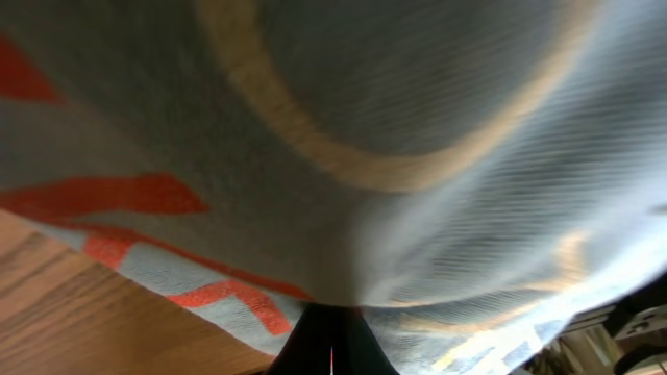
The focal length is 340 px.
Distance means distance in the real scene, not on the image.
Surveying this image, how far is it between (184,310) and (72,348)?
66mm

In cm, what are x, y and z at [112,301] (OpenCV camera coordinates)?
(-9.1, 4.6, 13.7)

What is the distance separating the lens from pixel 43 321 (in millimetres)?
140

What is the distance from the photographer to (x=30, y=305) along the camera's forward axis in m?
0.129

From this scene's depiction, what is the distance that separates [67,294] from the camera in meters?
0.127

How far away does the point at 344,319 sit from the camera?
0.075 meters

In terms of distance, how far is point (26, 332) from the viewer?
0.144 metres

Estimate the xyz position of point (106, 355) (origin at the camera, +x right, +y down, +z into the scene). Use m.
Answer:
(-0.121, 0.089, 0.178)

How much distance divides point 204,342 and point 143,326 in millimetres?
39

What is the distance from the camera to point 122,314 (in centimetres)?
14.6

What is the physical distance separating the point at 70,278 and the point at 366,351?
0.116 m

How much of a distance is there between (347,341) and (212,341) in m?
0.150

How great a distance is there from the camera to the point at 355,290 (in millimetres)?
102

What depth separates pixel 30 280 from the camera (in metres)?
0.117

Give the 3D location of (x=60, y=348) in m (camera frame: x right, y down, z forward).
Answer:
(-0.133, 0.078, 0.163)

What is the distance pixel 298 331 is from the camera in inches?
2.70
